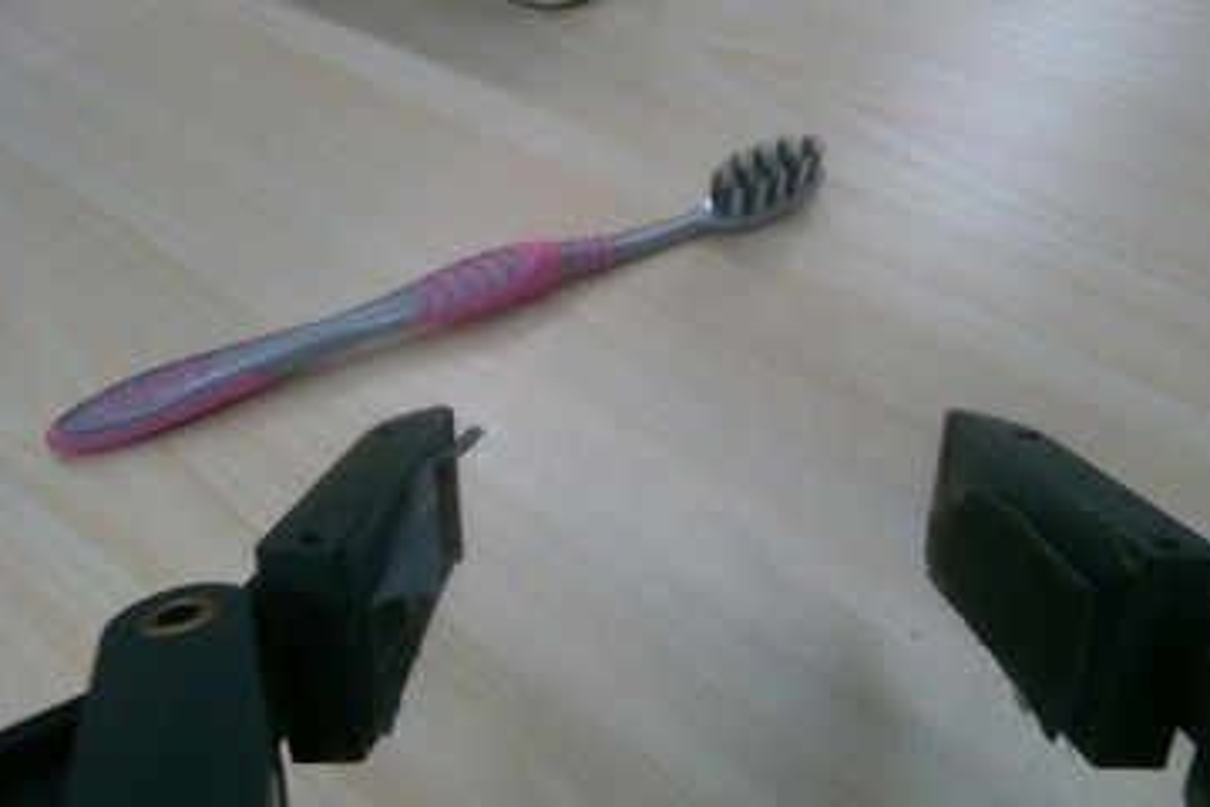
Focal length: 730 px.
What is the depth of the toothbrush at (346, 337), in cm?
16.8
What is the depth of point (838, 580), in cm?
13.5
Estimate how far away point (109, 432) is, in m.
0.157
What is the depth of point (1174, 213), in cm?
17.6
